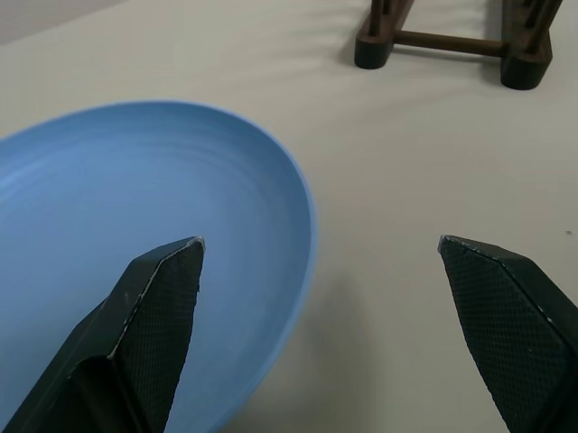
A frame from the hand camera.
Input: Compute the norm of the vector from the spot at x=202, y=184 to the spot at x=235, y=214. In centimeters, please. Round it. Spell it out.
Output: three centimetres
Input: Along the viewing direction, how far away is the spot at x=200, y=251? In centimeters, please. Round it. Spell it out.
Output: ten centimetres
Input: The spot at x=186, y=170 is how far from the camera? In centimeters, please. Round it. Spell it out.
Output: nineteen centimetres
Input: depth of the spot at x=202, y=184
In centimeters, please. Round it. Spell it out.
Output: eighteen centimetres
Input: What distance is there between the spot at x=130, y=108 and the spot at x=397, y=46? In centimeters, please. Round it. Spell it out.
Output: twenty-one centimetres
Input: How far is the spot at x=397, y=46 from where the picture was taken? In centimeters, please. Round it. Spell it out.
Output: twenty-nine centimetres
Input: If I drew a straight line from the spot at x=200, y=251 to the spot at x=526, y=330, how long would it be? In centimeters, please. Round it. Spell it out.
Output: eight centimetres
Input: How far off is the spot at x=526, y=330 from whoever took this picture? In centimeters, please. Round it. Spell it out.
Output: seven centimetres
